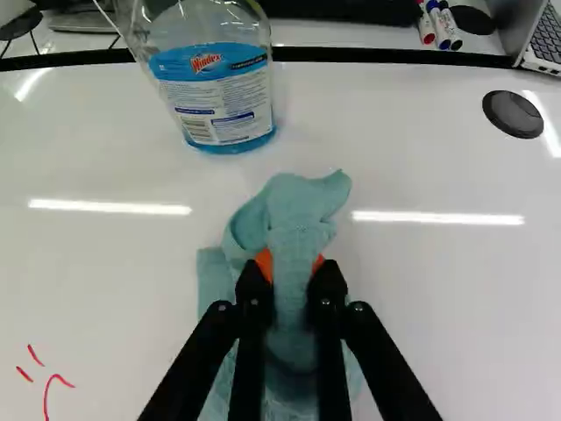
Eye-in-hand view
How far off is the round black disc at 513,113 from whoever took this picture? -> About 0.287 metres
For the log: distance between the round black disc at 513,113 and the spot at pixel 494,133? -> About 0.057 metres
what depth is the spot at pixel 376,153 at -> About 0.260 metres
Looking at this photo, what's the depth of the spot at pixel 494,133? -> About 0.274 metres
